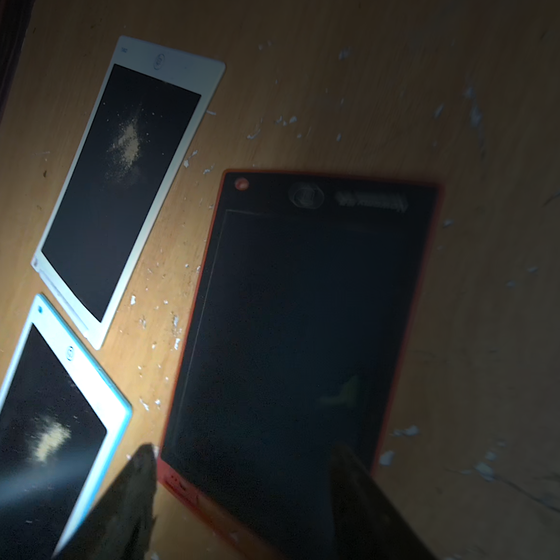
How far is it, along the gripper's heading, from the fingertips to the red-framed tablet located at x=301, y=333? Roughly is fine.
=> 0.09 m
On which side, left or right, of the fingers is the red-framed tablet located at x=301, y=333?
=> right
